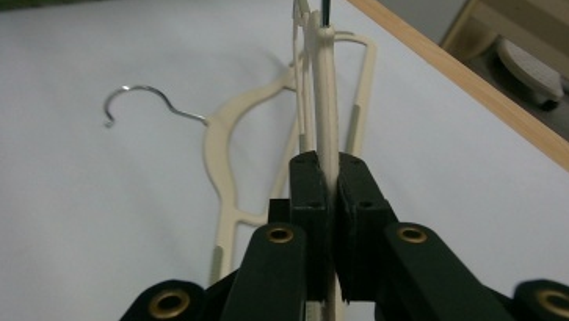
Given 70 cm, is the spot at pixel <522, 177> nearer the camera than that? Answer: yes
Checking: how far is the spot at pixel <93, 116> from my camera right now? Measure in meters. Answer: approximately 0.258 m
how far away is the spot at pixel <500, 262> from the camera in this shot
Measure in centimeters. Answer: approximately 24.9 cm
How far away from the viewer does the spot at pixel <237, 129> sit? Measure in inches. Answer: approximately 11.0 in
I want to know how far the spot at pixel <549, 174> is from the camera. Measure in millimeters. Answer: approximately 325 mm
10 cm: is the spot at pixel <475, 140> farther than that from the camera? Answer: yes
